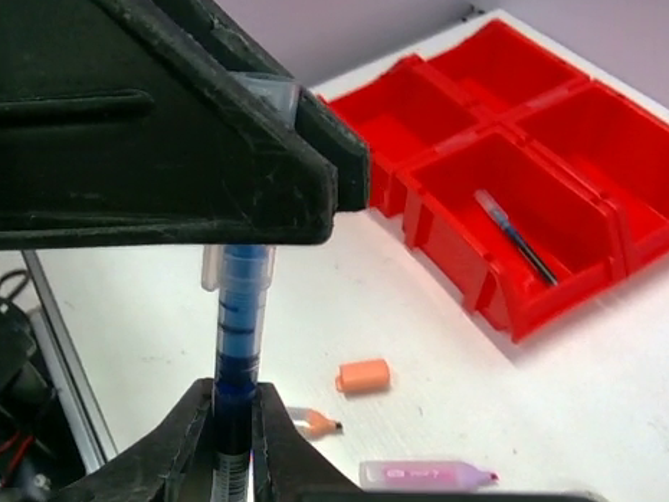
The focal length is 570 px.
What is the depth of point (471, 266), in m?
0.476
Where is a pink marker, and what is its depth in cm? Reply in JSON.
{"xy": [384, 476], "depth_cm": 43.5}
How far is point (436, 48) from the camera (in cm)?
73.9
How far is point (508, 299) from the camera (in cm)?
44.8
